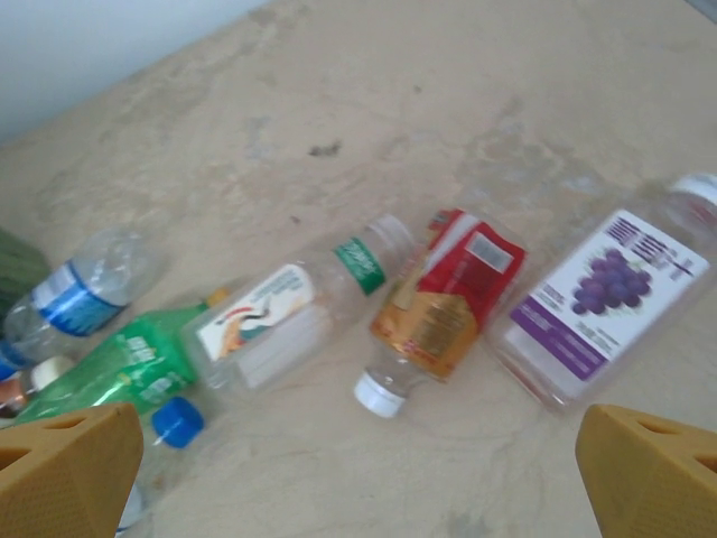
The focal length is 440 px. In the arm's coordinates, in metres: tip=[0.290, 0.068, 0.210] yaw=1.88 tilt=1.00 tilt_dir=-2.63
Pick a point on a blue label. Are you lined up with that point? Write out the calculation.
Blue label: pixel (63, 299)
Going straight down, the gripper lands at: (461, 476)
Error right in the image ≈ -0.287 m
Error up in the image ≈ 0.125 m
Image right, in the arm's axes = (cos(yaw), sin(yaw)) = (cos(1.88), sin(1.88)) = (-0.304, 0.953)
Image up, in the arm's axes = (-sin(yaw), cos(yaw)) = (-0.953, -0.304)
Move = error right · image right + error up · image up = -0.287 · (-0.304, 0.953) + 0.125 · (-0.953, -0.304) = (-0.032, -0.312) m
Target = tip + move = (0.290, 0.068) + (-0.032, -0.312) = (0.258, -0.244) m
Length of the move = √((-0.032)² + (-0.312)²) = 0.314 m
Lined up (within 0.02 m)? 0.314 ≥ 0.02, so no
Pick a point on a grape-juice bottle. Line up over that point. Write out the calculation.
Grape-juice bottle: pixel (629, 279)
Going straight down, the gripper lands at: (461, 476)
Error right in the image ≈ 0.104 m
Error up in the image ≈ 0.093 m
Image right, in the arm's axes = (cos(yaw), sin(yaw)) = (cos(1.88), sin(1.88)) = (-0.304, 0.953)
Image up, in the arm's axes = (-sin(yaw), cos(yaw)) = (-0.953, -0.304)
Move = error right · image right + error up · image up = 0.104 · (-0.304, 0.953) + 0.093 · (-0.953, -0.304) = (-0.120, 0.071) m
Target = tip + move = (0.290, 0.068) + (-0.120, 0.071) = (0.170, 0.139) m
Length of the move = √((-0.120)² + 0.071²) = 0.139 m
Lined up before the move (within 0.02 m)? 0.139 ≥ 0.02, so no
